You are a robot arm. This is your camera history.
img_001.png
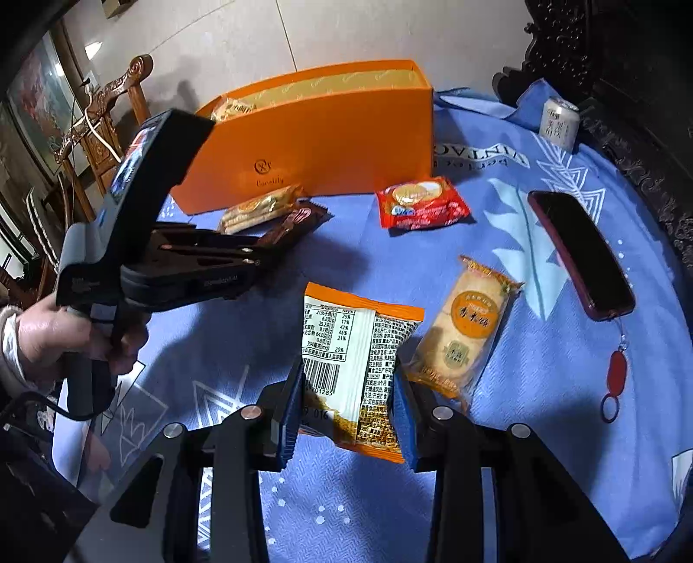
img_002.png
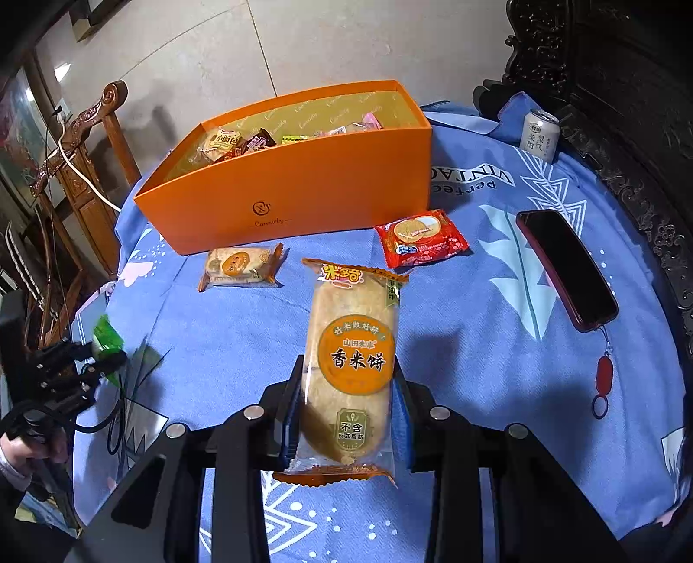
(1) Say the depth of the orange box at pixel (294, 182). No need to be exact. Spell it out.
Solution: two hundred thirty-three millimetres
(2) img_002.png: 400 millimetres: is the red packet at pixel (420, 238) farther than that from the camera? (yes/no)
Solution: no
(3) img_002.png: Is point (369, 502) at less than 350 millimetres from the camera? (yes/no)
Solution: yes
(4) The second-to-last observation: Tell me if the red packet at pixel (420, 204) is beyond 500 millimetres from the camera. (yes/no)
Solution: no
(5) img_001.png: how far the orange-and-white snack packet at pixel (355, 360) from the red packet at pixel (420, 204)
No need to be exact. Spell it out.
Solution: one hundred sixty-nine millimetres
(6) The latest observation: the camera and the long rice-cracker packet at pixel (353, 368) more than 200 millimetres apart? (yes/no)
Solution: no
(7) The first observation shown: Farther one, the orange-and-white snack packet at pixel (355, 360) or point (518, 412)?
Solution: point (518, 412)
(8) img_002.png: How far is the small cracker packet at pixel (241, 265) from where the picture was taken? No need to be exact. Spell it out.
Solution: two hundred fifty-eight millimetres
